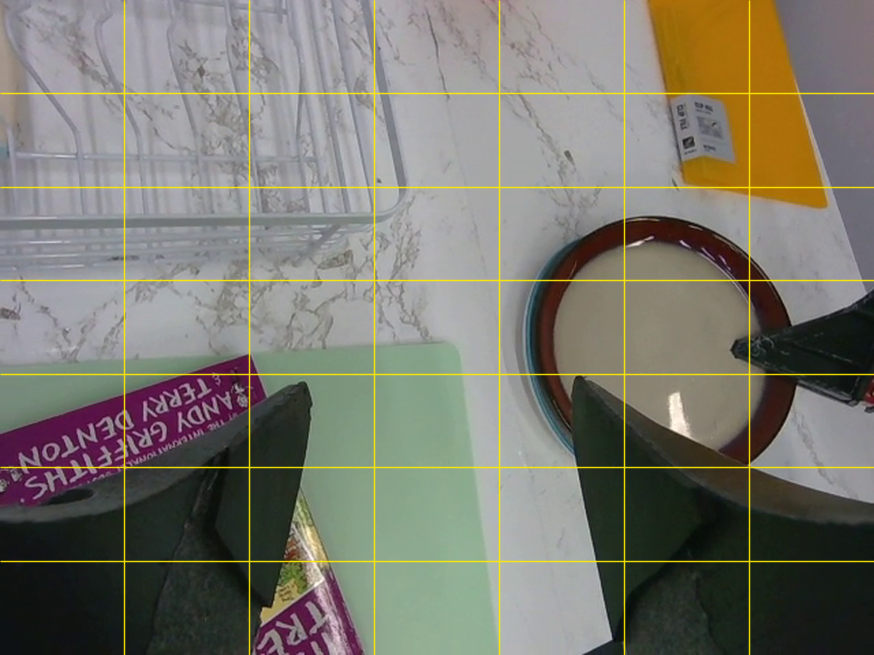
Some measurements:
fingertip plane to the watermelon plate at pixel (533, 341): 15.8 cm.
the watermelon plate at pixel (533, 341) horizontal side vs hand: Right.
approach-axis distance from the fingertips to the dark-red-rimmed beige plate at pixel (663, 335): 18.0 cm.
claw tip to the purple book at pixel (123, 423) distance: 19.9 cm.
